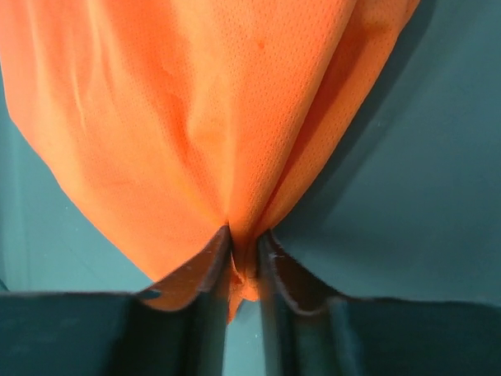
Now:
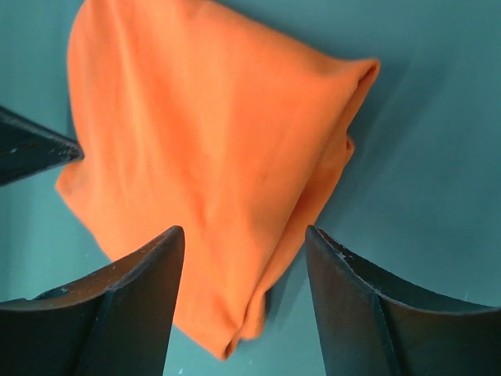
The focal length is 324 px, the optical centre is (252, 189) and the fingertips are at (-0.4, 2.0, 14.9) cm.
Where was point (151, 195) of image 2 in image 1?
[111, 107]
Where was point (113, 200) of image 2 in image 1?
[67, 121]
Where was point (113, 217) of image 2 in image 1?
[69, 144]
